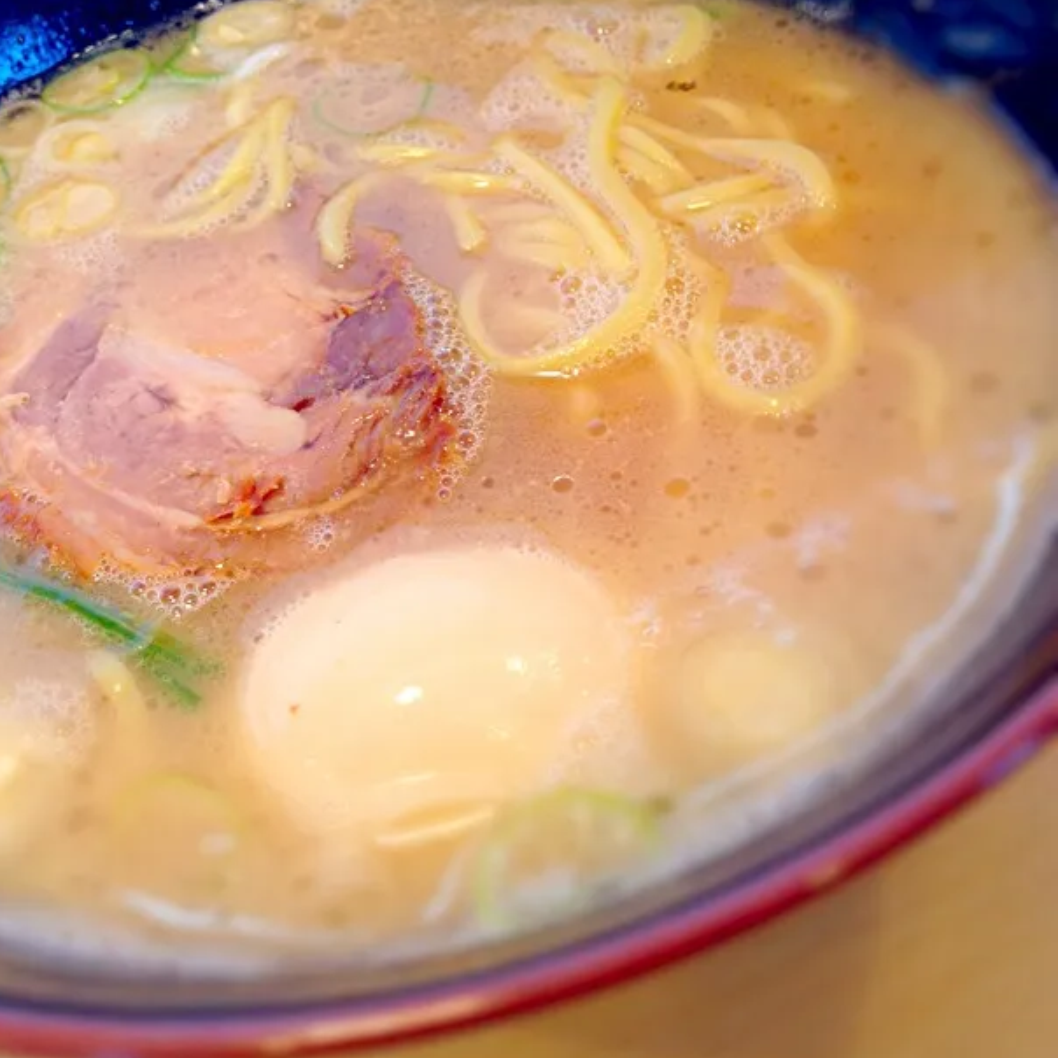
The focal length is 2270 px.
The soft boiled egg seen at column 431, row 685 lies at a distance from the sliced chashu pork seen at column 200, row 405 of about 62 mm.
